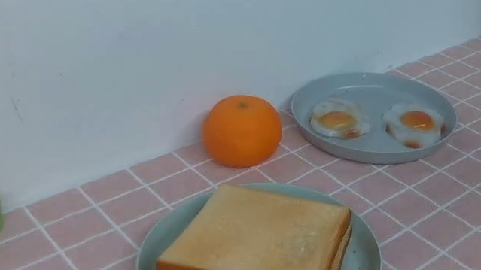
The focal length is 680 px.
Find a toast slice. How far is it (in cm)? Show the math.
Position in the image: (257, 247)
Endpoints: (183, 231), (335, 258)
Size in pixels = √((335 - 183)² + (258 - 231)²) = 154 px
Physical size ≈ 12.0 cm
Distance = focal length · physical size / size in pixels = 680 · 12.0 / 154 = 53.0 cm
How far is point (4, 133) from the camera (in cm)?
57.8
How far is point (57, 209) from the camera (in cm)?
62.3
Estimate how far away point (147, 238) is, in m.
0.572
